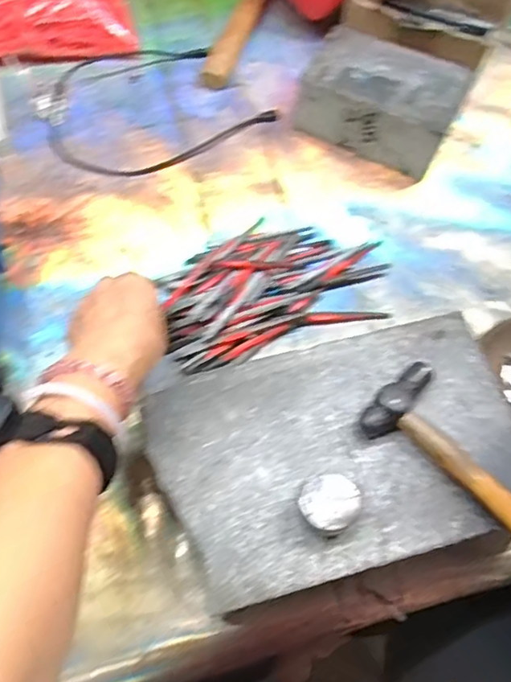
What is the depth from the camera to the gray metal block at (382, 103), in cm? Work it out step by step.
Edges: (306, 68), (449, 126)
True size parallel to the image plane ~ 15.4 cm
Size in pixels = sqrt((449 - 306)**2 + (126 - 68)**2) = 154 px
Focal length ~ 590 px
Distance = focal length * true size / size in pixels = 590 * 15.4 / 154 = 59.0 cm
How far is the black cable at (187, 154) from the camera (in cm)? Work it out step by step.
Edges: (49, 145), (279, 112)
True size parallel to the image plane ~ 24.3 cm
Size in pixels = sqrt((279 - 49)**2 + (145 - 112)**2) = 232 px
Distance = focal length * true size / size in pixels = 590 * 24.3 / 232 = 61.8 cm
